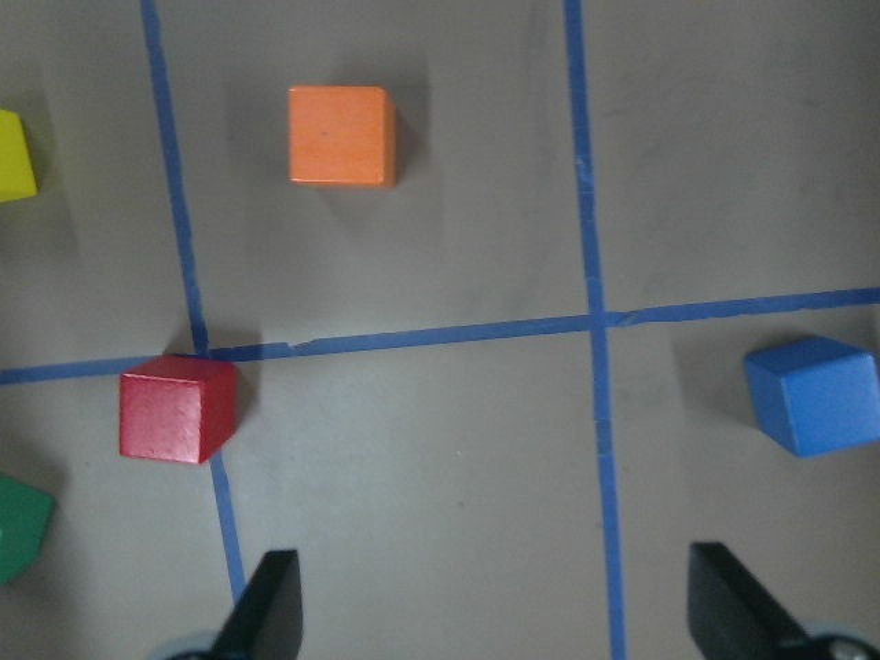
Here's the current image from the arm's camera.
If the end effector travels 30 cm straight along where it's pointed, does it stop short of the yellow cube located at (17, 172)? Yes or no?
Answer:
No
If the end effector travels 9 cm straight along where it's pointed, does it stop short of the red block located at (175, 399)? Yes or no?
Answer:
Yes
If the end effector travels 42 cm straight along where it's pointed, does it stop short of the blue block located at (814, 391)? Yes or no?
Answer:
No
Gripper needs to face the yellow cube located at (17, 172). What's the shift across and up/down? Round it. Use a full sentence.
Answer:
To point right at the yellow cube located at (17, 172), I need to shift 26 cm to the left and 13 cm up.
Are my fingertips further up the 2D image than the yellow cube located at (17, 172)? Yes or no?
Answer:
No.
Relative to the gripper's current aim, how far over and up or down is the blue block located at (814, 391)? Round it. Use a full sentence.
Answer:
Aligning the claw with the blue block located at (814, 391) in the gripper's frame takes 19 cm to the right and 1 cm up.
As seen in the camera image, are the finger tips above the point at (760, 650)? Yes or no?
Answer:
Yes.
